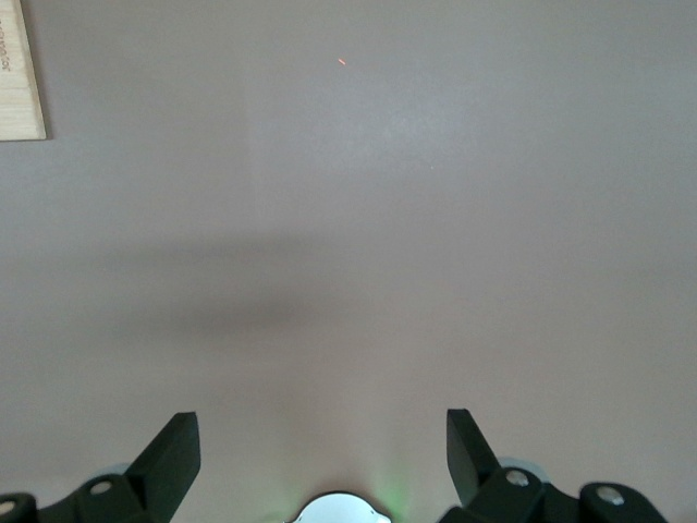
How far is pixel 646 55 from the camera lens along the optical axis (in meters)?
0.603

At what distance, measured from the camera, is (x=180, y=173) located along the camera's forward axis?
603 mm

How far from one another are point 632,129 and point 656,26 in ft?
0.459

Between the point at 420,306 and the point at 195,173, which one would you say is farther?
the point at 420,306

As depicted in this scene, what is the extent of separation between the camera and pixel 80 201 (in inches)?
23.72

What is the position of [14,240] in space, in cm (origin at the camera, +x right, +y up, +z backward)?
(-49.0, 3.4, -60.8)

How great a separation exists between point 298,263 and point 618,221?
50.0 centimetres

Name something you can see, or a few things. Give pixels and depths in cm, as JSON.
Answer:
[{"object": "board", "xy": [20, 71], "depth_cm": 55.1}]

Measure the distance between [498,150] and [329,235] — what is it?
0.280 m

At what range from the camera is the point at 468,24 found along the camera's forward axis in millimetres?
582

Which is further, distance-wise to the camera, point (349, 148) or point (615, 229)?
point (615, 229)

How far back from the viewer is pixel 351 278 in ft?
2.127

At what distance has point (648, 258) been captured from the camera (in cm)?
66.7

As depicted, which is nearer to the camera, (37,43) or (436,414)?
(37,43)

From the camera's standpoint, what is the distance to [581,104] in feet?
2.010

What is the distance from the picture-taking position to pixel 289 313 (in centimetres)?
65.4

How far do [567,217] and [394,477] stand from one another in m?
0.519

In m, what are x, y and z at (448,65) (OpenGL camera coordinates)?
(0.137, 0.279, -0.593)
